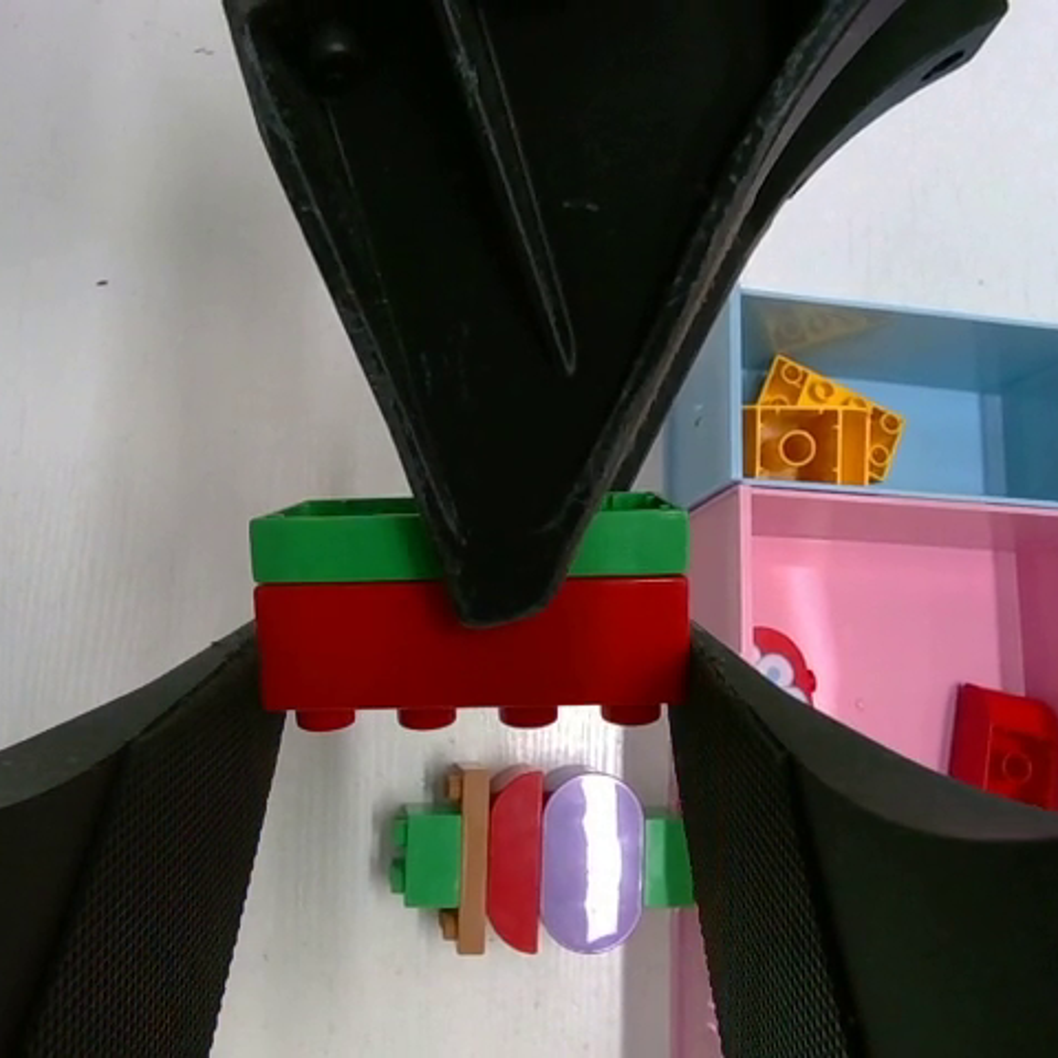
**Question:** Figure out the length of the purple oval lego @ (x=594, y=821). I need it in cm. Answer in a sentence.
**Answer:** Physically, the purple oval lego @ (x=594, y=821) is about 6.3 centimeters in length.

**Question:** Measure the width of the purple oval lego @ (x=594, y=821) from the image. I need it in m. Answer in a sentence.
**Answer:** Edge to edge, the purple oval lego @ (x=594, y=821) spans 0.037 meters.

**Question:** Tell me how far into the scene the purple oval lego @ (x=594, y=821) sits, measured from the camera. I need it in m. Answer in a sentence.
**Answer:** The z-distance from the camera to the purple oval lego @ (x=594, y=821) is 0.315 meters.

